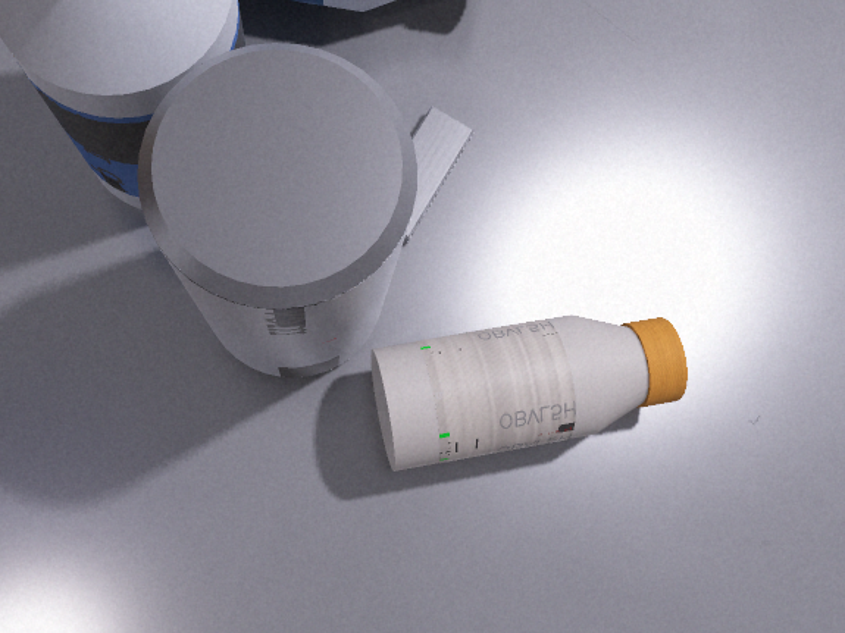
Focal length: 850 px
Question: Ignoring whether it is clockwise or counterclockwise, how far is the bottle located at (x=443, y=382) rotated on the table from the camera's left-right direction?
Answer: 11°

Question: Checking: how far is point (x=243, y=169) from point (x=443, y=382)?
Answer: 11 centimetres

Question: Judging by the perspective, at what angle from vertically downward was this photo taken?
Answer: 14°

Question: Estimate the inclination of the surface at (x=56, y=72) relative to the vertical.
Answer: 36°

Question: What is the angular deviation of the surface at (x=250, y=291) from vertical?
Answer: 46°

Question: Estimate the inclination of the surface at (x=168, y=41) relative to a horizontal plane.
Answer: 53°

